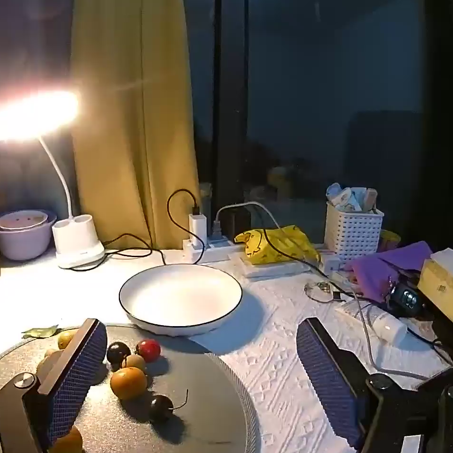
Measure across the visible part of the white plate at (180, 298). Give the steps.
Actual size ≈ 17.6 cm
Edge pixels: (119, 299), (240, 299)
Apparent size = 240 - 119 = 121 px
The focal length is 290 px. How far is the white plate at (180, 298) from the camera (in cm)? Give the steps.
Distance = focal length × actual size / apparent size = 290 × 17.6 / 121 = 42.2 cm
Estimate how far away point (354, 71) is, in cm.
60.0
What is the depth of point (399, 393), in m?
0.060
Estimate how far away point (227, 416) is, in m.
0.245
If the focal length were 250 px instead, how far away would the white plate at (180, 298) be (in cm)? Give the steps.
Distance = focal length × actual size / apparent size = 250 × 17.6 / 121 = 36.4 cm
